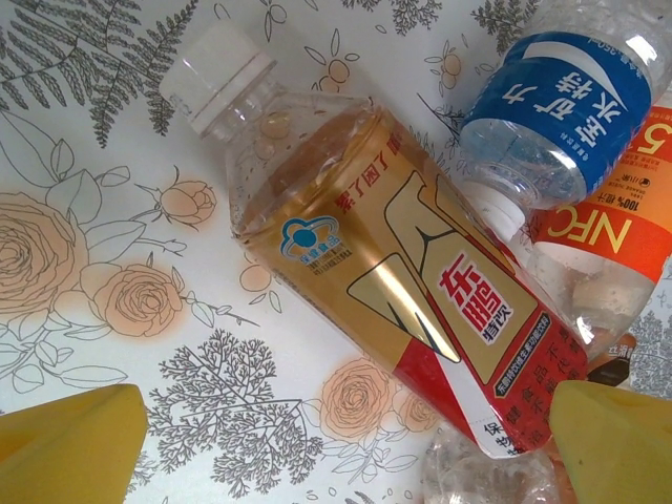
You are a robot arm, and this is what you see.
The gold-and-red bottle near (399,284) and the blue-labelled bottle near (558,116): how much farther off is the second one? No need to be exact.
around 35 millimeters
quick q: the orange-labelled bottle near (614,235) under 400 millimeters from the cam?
yep
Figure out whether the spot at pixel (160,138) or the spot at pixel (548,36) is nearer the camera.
the spot at pixel (160,138)
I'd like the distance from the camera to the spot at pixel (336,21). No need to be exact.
around 167 millimeters
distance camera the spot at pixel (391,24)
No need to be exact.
around 178 millimeters
